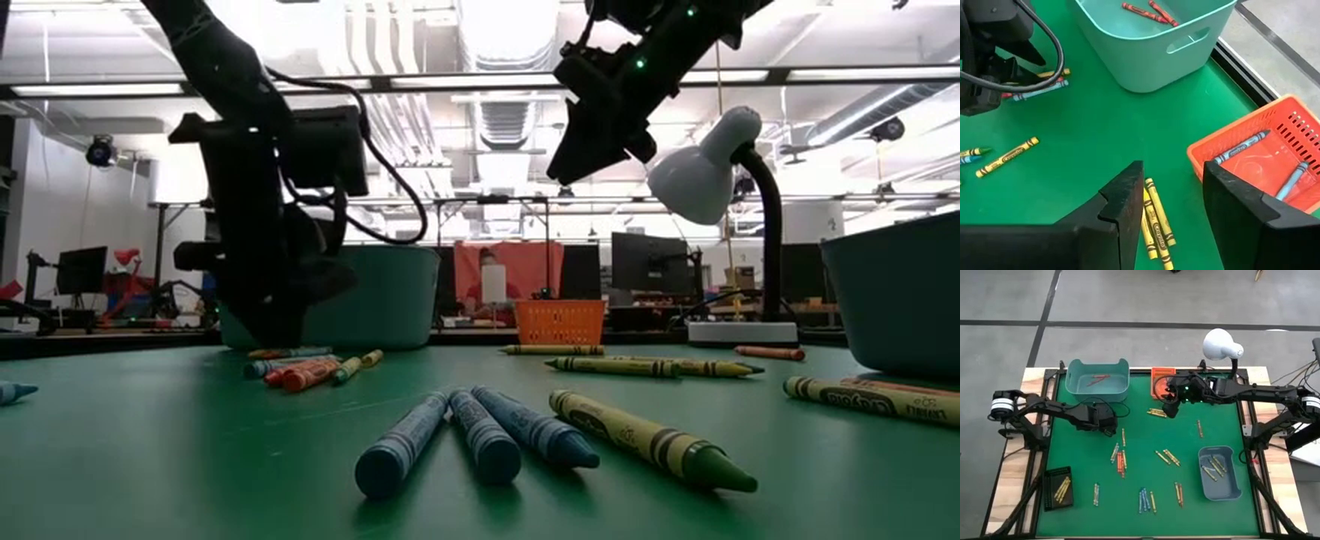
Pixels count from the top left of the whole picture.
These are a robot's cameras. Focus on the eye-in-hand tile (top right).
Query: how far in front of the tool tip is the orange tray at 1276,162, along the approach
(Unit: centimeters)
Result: 17.5 centimeters ahead.
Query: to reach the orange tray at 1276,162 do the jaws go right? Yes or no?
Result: Yes.
